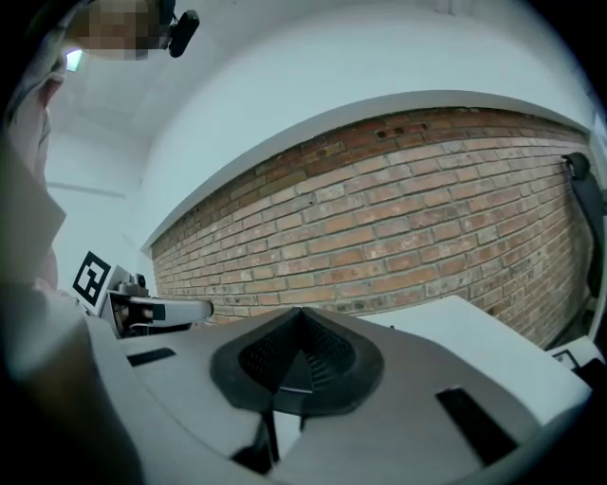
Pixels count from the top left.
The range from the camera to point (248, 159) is fifty-two centimetres.
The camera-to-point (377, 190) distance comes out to forty-four centimetres.
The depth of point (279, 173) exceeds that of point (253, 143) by twelve centimetres.
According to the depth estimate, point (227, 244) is sixty-eight centimetres from the camera.
